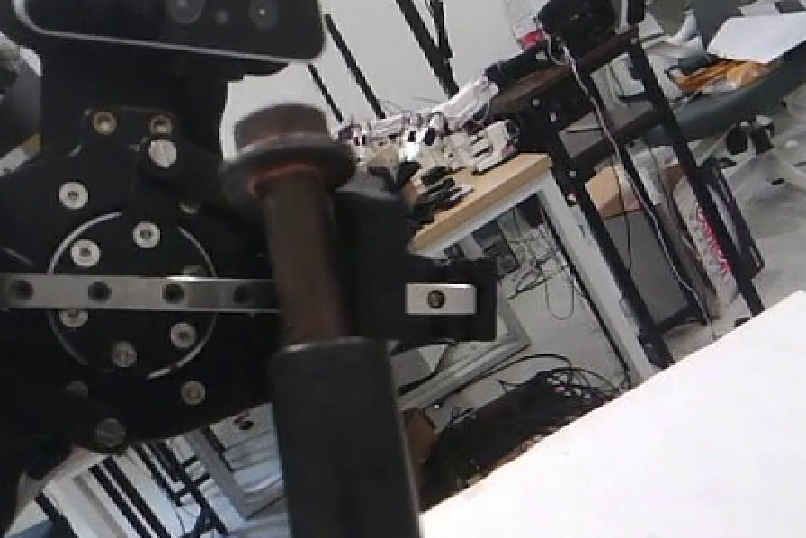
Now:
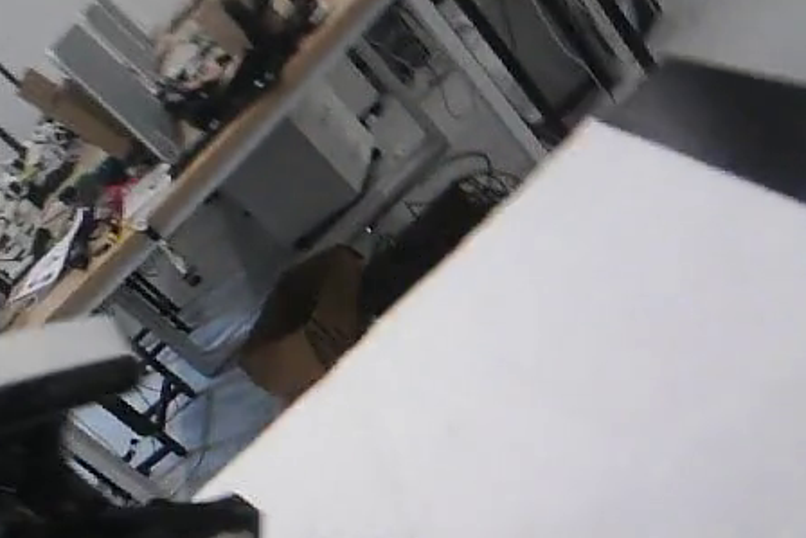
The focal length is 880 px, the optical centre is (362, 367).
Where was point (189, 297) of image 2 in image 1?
[238, 440]
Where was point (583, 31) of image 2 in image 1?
[690, 264]
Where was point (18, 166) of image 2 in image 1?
hidden
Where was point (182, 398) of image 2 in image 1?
[214, 534]
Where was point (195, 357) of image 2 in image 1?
[236, 495]
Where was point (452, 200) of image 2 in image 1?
[539, 391]
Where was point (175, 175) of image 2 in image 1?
hidden
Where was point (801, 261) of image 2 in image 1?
out of view
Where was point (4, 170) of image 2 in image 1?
hidden
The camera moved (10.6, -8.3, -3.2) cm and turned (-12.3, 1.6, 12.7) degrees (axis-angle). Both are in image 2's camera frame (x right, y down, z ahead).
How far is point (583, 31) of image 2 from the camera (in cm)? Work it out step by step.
In image 1: (690, 264)
Lens distortion: small
Without the rotation = (690, 264) rotated by (12.3, -1.6, -12.7) degrees = (627, -4)
Disparity in x = 627 - 583 = 44 px
Pixels from centre = 627 - 362 = 265 px
Depth = (focal length * move right - pixels from centre * move ahead) / disparity = (880 * 10.6 - 265 * (-3.2)) / 44 = (9328 - (-848)) / 44 = 10176 / 44 = 231.3 cm
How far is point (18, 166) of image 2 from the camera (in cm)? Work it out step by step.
In image 1: hidden, so can't triangulate
Depth by eye ≈ 261.4 cm
